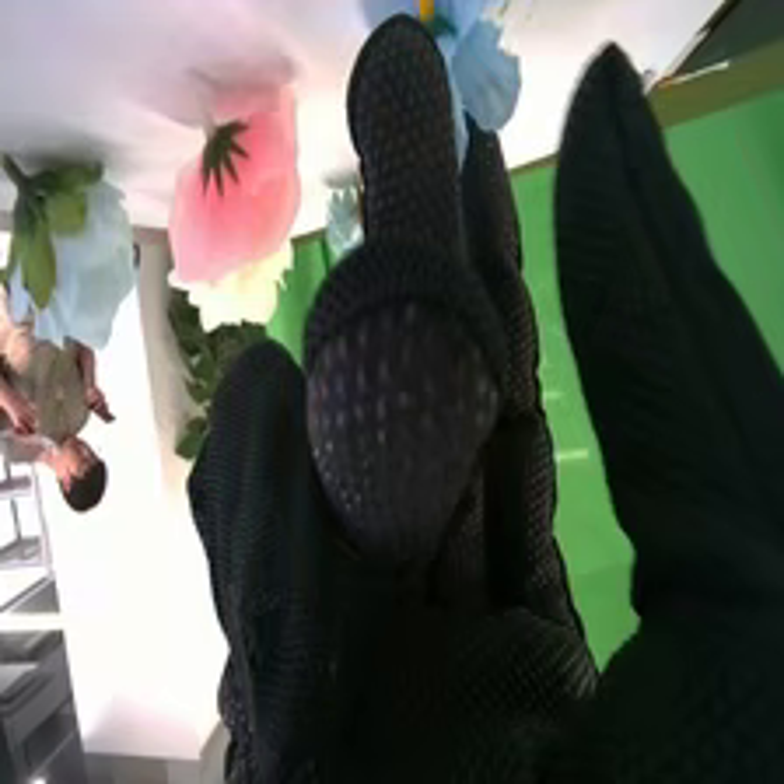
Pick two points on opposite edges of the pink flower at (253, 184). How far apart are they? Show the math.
Physical size ≈ 4.3 cm
Opposite edges: (177, 189), (299, 181)
Size in pixels = sqrt((299 - 177)^2 + (189 - 181)^2) = 122 px
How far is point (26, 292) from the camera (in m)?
0.14
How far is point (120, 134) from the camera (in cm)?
14.3
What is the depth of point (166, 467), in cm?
269.7
